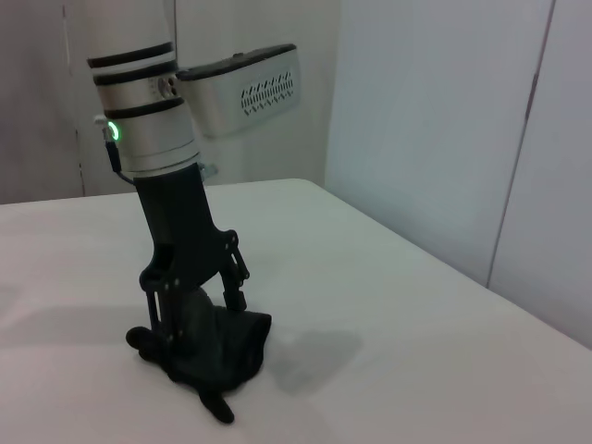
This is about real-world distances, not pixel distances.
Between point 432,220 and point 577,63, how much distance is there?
0.27 meters

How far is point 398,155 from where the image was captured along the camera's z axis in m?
0.78

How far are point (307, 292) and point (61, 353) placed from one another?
0.23m

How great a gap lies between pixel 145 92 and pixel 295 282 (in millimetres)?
294

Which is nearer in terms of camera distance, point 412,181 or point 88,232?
point 88,232

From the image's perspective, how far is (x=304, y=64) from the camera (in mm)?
1257

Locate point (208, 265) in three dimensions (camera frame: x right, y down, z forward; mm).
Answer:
(-71, 31, 427)

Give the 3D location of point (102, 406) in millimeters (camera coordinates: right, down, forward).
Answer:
(-142, 130, 402)

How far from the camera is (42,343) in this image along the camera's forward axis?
0.47 metres

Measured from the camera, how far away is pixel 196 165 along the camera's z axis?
39.7 centimetres

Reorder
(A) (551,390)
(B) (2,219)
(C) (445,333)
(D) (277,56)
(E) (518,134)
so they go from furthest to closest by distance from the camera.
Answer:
(B) (2,219) > (E) (518,134) > (C) (445,333) > (A) (551,390) > (D) (277,56)

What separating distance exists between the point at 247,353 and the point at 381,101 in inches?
18.19

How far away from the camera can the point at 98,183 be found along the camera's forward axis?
6.560 feet

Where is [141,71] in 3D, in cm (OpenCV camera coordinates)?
(-9.9, -9.4, 34.7)

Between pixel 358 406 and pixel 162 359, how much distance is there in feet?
0.51

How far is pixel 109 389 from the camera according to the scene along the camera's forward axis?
418 millimetres

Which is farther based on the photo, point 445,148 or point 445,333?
point 445,148

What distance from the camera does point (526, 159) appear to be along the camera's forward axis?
0.59 meters

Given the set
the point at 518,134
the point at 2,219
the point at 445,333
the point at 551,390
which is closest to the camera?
the point at 551,390

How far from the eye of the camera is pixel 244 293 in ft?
1.85

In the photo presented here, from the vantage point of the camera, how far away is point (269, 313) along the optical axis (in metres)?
0.53

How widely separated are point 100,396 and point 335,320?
0.22 m

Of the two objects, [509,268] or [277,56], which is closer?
[277,56]
